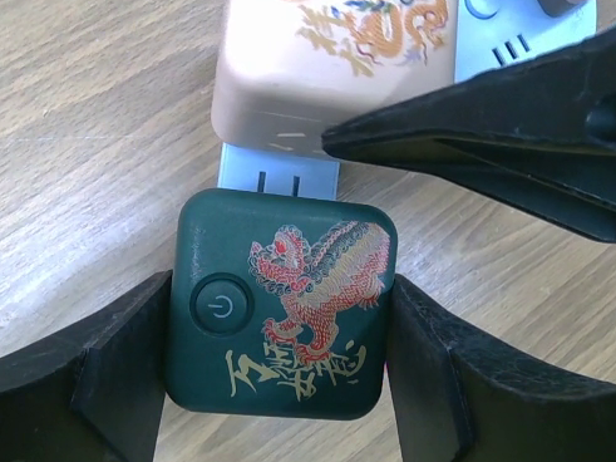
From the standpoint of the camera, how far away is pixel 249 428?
0.206 meters

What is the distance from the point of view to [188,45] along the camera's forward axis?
202 millimetres

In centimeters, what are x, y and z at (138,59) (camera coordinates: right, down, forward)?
(-6.9, -7.0, 19.7)

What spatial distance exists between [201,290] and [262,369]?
0.080 feet

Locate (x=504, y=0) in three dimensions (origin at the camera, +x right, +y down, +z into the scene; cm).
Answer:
(7.9, -9.2, 19.6)

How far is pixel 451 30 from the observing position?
0.118 m

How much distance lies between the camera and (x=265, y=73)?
110mm

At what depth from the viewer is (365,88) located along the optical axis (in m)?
0.113

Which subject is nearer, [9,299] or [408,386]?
[408,386]

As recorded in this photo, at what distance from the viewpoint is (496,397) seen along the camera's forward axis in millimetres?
64

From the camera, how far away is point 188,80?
202 millimetres

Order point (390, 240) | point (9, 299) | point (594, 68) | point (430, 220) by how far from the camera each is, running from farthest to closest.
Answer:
1. point (430, 220)
2. point (9, 299)
3. point (390, 240)
4. point (594, 68)

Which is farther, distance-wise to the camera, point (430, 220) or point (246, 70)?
point (430, 220)

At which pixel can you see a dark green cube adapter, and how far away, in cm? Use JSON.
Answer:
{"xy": [281, 304], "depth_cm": 12.0}

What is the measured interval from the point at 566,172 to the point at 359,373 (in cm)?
6.6

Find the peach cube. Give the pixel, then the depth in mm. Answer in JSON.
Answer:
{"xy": [346, 34], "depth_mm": 112}

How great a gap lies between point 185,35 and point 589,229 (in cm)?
16.5

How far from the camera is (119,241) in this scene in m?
0.196

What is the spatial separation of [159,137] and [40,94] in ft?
0.158
